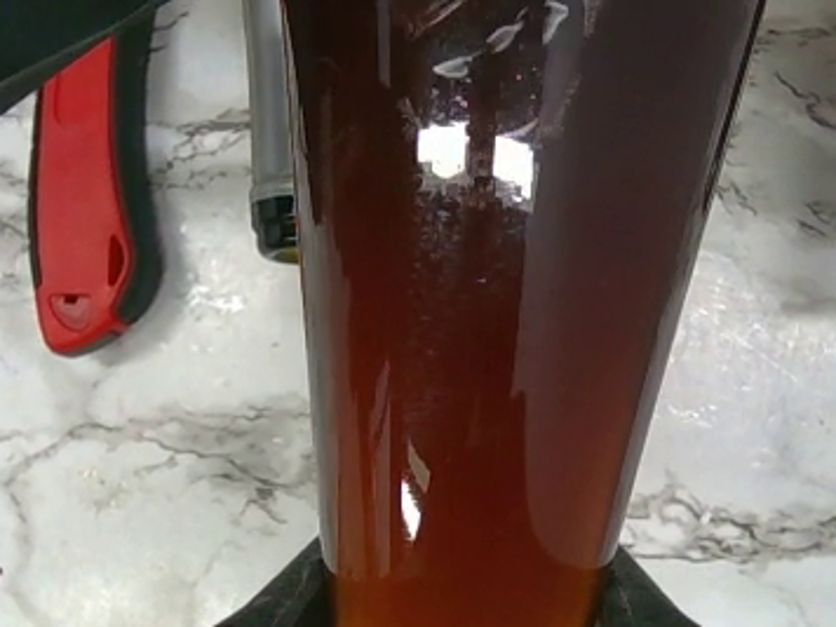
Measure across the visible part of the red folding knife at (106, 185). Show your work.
True span ~ 3.6 cm
Endpoints: (32, 188), (149, 184)
Span in the image = sqrt((149 - 32)**2 + (188 - 184)**2) = 117 px
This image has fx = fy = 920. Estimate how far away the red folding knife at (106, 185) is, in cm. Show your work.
Depth = focal length * true span / span in the image = 920 * 3.6 / 117 = 28.3 cm
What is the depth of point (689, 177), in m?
0.11
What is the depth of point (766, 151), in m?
0.29
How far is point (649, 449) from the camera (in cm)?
29.3
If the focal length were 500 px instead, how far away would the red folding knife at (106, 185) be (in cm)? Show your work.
Depth = focal length * true span / span in the image = 500 * 3.6 / 117 = 15.4 cm
